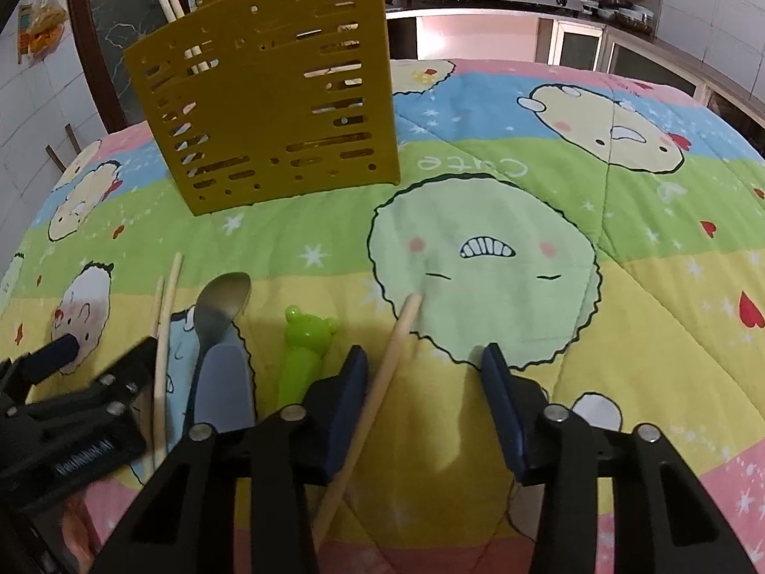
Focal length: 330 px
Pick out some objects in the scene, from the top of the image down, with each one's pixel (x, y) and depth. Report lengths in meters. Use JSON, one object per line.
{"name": "metal spoon", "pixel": [218, 304], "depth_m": 0.134}
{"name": "green bear-shaped utensil", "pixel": [309, 337], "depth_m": 0.119}
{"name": "gray plastic utensil", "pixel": [224, 399], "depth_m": 0.101}

